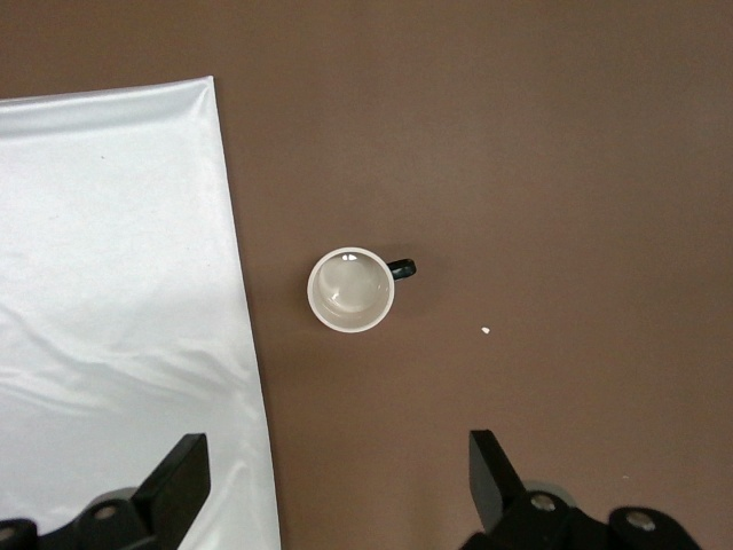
find the forward offset of the cup at (349, 281) from the fingertips along the tool axis
Measure in inches.
=> 16.1 inches
Give the up/down error between the gripper's forward axis and the cup at (349, 281), measured in the wrist camera view. Measure in inches.
=> 0.3 inches up
